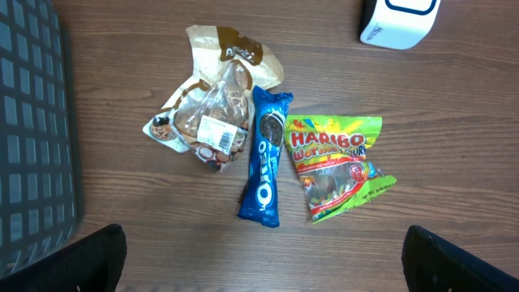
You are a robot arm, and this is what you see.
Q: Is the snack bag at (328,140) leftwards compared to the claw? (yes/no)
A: No
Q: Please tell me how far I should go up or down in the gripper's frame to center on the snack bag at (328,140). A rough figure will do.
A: Down: 0.09 m
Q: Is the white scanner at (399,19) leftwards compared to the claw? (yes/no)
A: No
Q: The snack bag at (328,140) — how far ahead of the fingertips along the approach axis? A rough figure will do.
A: 0.28 m
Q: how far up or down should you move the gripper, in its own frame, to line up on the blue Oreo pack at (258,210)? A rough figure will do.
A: Down: 0.16 m
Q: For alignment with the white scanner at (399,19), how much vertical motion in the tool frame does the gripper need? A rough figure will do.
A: Up: 0.07 m
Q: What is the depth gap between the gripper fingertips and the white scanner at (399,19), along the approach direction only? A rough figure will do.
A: 0.34 m
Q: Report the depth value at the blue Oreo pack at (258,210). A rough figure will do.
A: 0.36 m
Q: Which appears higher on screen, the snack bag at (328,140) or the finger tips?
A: The snack bag at (328,140)
